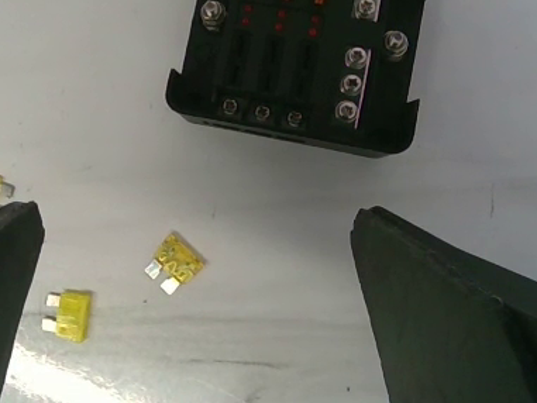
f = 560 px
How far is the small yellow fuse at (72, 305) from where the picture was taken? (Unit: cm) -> 22.9 cm or so.
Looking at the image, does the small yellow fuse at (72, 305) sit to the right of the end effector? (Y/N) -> N
